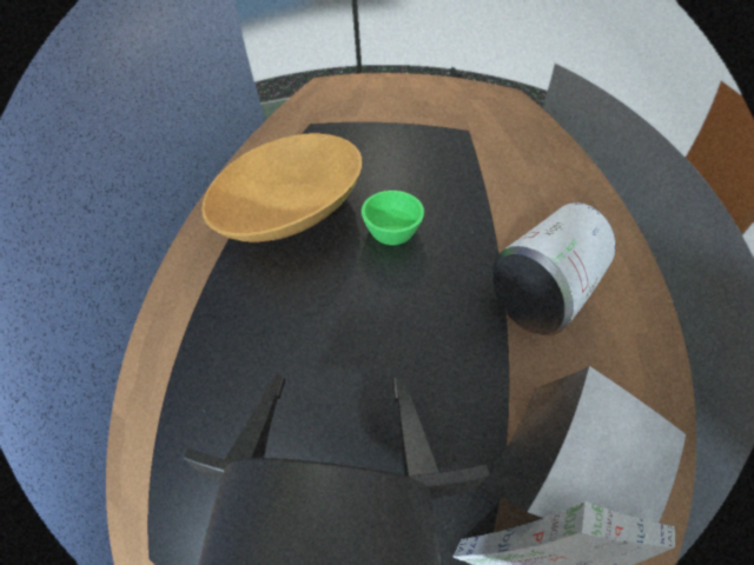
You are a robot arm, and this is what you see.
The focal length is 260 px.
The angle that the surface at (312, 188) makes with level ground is 1 degree.
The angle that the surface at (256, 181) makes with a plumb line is 56 degrees.
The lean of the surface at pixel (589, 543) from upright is 32 degrees.
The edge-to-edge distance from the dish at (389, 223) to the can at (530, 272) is 7cm.
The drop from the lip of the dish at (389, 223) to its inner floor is 2cm.
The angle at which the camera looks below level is 59 degrees.
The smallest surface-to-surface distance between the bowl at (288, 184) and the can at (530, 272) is 13cm.
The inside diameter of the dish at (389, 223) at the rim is 5cm.
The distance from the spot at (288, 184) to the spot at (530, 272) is 28cm.
